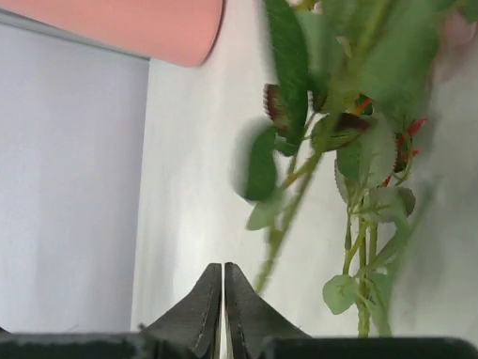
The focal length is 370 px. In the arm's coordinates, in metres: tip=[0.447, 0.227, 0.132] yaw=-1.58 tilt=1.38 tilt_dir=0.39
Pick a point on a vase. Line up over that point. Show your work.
Vase: at (175, 32)
Spot straight below the gripper: (408, 279)
Gap right in the image ≈ -0.219 m
Gap up in the image ≈ 0.308 m
Image right, in the arm's axes = (cos(yaw), sin(yaw)) = (cos(-1.58), sin(-1.58)) = (-0.009, -1.000)
Image up, in the arm's axes = (-sin(yaw), cos(yaw)) = (1.000, -0.009)
Move = gap right × image right + gap up × image up = -0.219 × (-0.009, -1.000) + 0.308 × (1.000, -0.009) = (0.310, 0.216) m
New position = tip + move = (0.447, 0.227) + (0.310, 0.216) = (0.757, 0.443) m
Distance to move = √(0.310² + 0.216²) = 0.378 m
Lined up already (within 0.02 m)? 0.378 ≥ 0.02, so no
